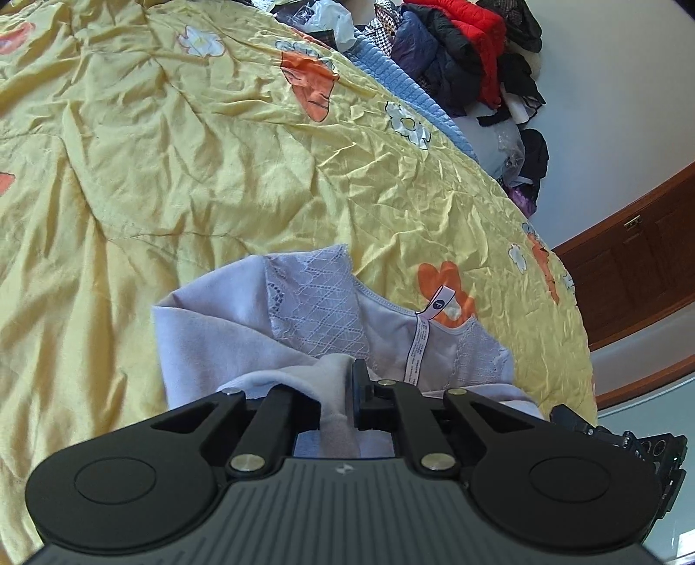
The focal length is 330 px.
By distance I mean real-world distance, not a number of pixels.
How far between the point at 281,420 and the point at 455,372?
23.5 centimetres

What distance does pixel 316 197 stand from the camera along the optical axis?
265 millimetres

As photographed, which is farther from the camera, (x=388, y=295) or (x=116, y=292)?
(x=388, y=295)

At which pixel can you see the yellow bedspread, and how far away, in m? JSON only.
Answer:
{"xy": [183, 183], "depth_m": 0.185}

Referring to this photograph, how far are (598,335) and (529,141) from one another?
152.8 centimetres

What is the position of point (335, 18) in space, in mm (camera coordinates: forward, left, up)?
(469, 14, 524)

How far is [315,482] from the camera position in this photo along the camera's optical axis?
0.053 m

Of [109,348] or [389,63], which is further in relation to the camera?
[389,63]

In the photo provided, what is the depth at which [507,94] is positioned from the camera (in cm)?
120.8

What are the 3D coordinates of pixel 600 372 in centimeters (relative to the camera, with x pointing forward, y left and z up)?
(179.7, -190.9, -61.5)

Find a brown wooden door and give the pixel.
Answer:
[639, 270]

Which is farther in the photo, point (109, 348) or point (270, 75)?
point (270, 75)

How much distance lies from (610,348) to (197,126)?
275.0 centimetres

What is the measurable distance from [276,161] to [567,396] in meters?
0.573

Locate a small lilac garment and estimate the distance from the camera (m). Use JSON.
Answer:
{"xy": [243, 330], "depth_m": 0.164}

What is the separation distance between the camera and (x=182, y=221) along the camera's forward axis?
0.578 feet

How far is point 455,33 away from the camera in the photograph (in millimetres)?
949

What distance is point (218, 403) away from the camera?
0.271 feet

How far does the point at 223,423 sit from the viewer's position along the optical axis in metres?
0.072

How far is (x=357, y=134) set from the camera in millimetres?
349
